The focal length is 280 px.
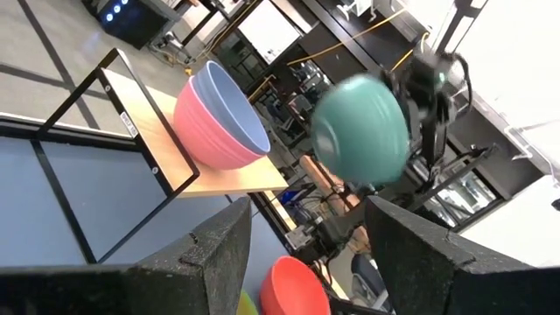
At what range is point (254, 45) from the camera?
3377 mm

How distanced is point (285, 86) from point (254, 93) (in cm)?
39.3

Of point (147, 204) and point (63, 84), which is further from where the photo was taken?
point (63, 84)

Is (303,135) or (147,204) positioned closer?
(147,204)

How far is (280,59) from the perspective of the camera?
133.77 inches

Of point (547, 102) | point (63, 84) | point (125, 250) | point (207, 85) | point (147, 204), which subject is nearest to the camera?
point (207, 85)

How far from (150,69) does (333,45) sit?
2100 mm

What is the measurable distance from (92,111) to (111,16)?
43.81 inches

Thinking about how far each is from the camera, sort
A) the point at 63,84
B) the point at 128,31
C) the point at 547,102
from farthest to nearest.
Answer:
the point at 547,102 > the point at 128,31 > the point at 63,84

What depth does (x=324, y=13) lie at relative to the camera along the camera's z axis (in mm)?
3414

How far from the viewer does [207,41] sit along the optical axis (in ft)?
11.18

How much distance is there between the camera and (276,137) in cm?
347.3

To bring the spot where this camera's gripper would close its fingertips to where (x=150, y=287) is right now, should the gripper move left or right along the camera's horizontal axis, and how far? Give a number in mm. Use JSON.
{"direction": "left", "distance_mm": 29}

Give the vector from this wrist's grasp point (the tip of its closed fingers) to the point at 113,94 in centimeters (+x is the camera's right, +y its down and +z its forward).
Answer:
(-21.6, -9.8, 23.2)

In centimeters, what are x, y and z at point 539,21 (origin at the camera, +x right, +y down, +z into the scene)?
(202.3, -109.4, 221.8)

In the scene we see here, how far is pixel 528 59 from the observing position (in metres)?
2.50

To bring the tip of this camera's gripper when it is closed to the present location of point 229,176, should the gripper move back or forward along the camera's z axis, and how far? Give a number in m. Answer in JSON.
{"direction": "forward", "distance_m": 0.328}

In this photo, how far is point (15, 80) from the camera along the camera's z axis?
1.31 metres

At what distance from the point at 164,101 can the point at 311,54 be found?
3.25 m

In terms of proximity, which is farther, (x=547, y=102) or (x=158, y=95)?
(x=547, y=102)

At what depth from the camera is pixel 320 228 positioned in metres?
0.78

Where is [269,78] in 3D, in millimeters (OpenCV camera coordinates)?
(-164, -980, 3391)

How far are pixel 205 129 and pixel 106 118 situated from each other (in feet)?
4.98

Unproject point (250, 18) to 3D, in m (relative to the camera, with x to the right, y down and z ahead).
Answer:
(-0.380, -1.677, 3.346)

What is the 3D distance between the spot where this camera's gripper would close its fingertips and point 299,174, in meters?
2.02

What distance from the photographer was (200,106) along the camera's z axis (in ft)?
1.11

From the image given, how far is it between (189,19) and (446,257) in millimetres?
3667
